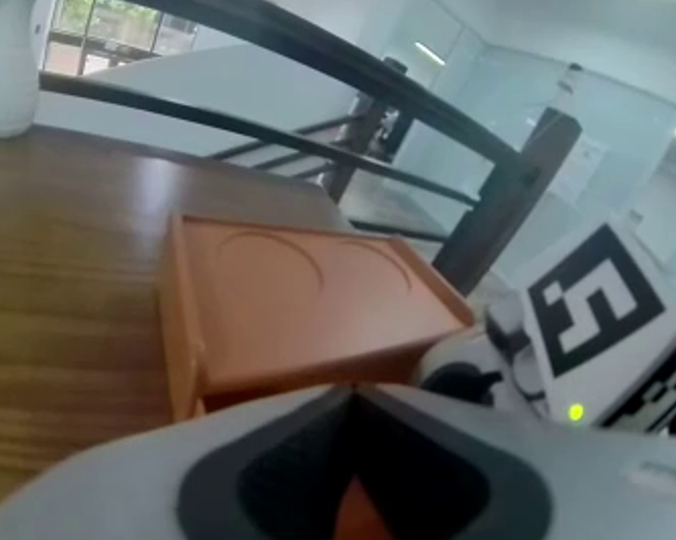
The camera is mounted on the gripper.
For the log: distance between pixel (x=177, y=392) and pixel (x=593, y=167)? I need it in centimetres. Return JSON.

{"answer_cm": 372.2}

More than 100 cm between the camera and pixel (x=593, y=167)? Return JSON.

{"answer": true}

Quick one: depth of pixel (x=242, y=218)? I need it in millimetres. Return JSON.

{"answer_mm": 400}

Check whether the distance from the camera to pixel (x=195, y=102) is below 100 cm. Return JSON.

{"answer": false}

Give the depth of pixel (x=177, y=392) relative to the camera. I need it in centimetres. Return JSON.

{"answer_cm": 17.0}

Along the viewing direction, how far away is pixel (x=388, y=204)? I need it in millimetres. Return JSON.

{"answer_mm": 3970}

